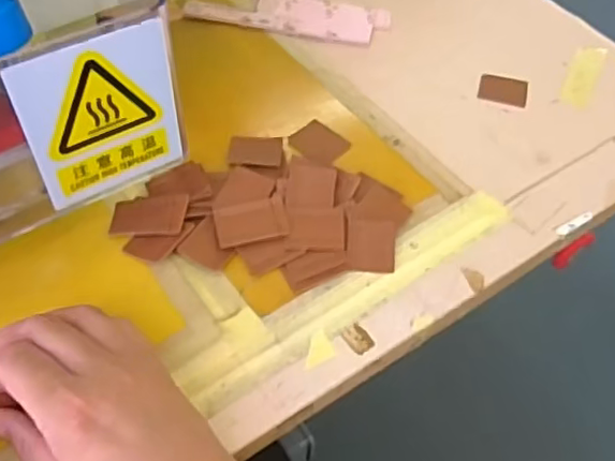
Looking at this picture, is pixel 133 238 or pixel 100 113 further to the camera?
pixel 133 238

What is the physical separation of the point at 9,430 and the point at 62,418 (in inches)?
2.33

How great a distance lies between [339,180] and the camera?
45.8cm

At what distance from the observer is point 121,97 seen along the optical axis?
13.32 inches

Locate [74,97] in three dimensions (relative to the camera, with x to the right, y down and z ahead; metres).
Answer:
(-0.115, -0.066, 0.320)

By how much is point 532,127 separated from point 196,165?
267 mm

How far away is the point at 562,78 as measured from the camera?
1.811ft

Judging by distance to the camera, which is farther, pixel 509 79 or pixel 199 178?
pixel 509 79

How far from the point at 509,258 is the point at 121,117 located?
266 mm

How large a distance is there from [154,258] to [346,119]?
0.191 m

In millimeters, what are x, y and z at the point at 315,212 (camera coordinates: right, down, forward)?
(5, -12, 439)

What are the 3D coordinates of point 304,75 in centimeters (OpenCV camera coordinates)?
(-0.3, -13.0, 54.1)

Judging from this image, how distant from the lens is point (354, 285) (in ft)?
1.369

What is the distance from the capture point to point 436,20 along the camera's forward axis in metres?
0.584

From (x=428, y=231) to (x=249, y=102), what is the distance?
0.178 meters

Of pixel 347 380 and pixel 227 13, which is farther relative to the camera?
pixel 227 13

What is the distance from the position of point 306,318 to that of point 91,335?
0.424 feet

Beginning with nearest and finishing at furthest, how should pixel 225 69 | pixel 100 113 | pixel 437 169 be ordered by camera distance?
pixel 100 113
pixel 437 169
pixel 225 69

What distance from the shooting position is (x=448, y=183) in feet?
1.553

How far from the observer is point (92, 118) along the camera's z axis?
0.336 metres

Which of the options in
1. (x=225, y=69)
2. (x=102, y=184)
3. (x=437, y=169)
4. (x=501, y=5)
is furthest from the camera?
(x=501, y=5)

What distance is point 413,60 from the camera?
1.826 ft

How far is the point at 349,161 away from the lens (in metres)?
0.475
